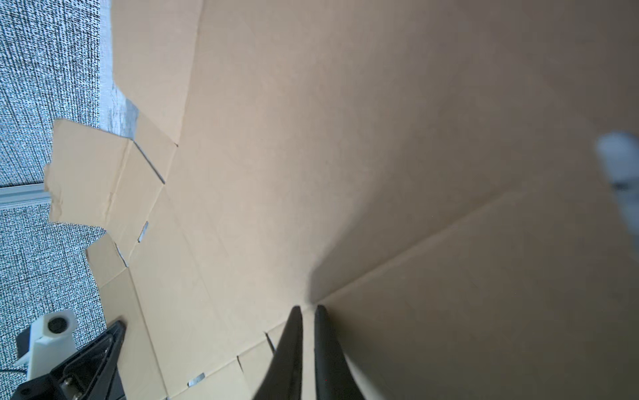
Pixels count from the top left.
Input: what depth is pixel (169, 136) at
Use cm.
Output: 16.7 centimeters.
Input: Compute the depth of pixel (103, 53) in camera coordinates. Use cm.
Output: 31.0 centimeters.
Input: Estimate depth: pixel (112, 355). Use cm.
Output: 24.8 centimeters.
